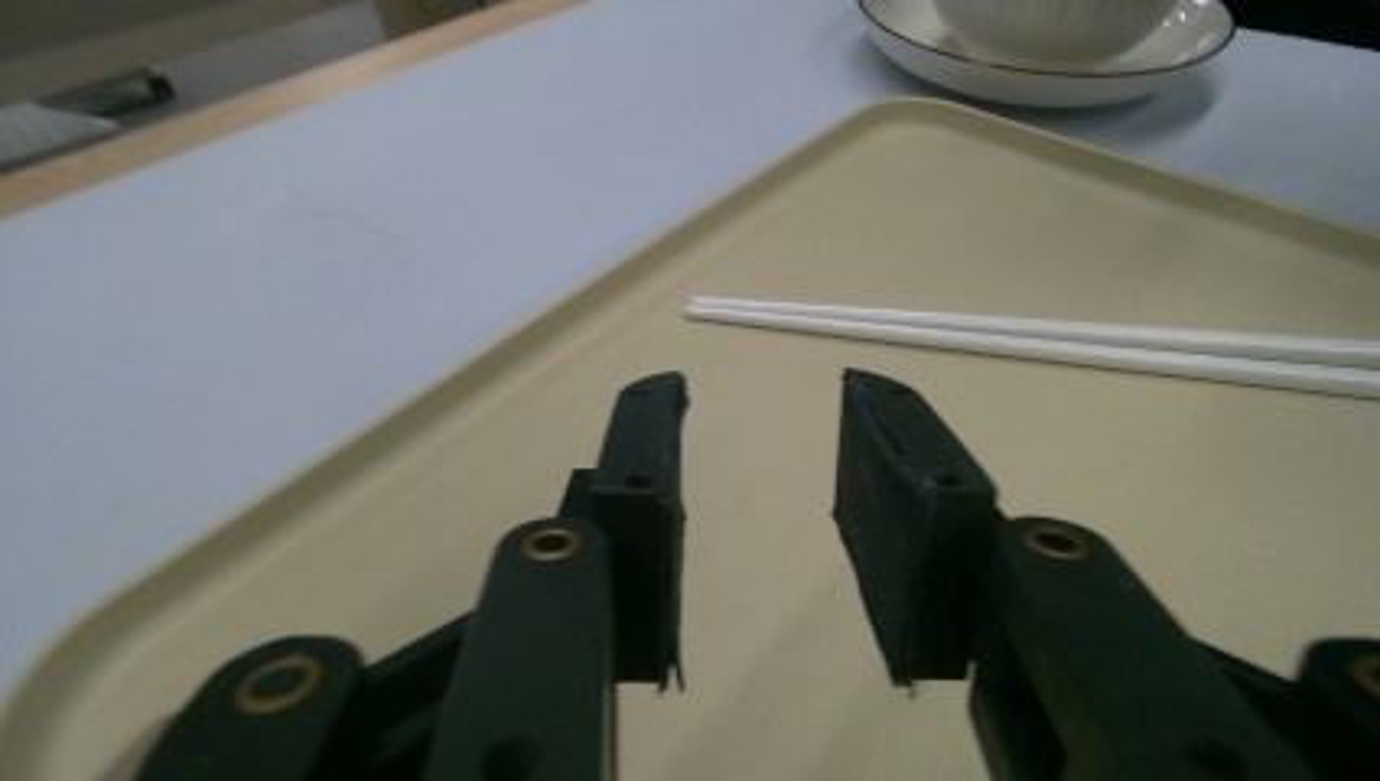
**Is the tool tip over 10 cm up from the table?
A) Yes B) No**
B

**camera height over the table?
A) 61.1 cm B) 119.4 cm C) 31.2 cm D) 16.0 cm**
D

